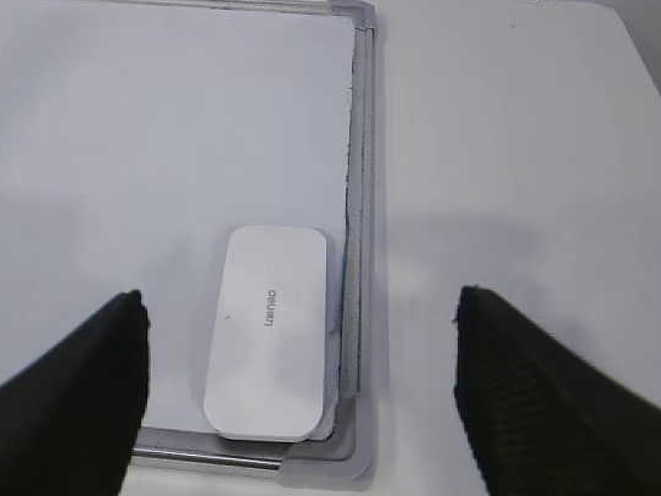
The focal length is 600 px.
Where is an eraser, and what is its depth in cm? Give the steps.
Location: (269, 330)
Endpoints: (213, 329), (325, 337)
Size in the image = √((325 − 213)² + (337 − 329)²) = 112 px
Actual size ≈ 6.4 cm
Depth = focal length × actual size ÷ size in the image = 600 × 6.4 ÷ 112 = 34.3 cm
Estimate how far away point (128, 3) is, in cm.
60.8
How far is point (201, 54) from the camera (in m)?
0.552
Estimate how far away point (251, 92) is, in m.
0.516
